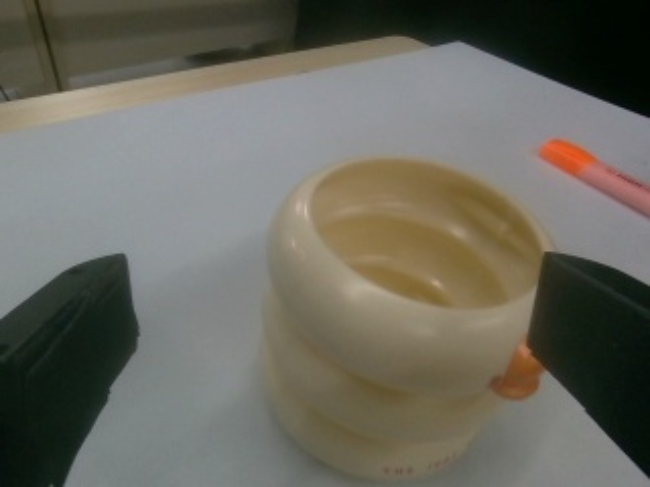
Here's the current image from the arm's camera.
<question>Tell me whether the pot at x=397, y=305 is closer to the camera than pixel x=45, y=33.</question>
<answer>yes</answer>
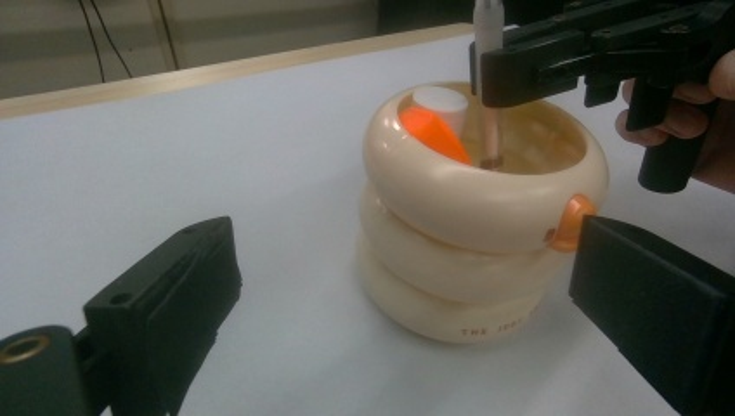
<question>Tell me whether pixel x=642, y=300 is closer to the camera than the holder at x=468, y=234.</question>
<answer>yes</answer>
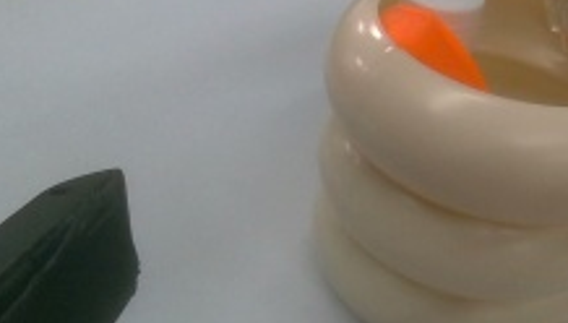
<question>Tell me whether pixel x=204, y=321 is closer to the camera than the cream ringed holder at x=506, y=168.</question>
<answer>no</answer>
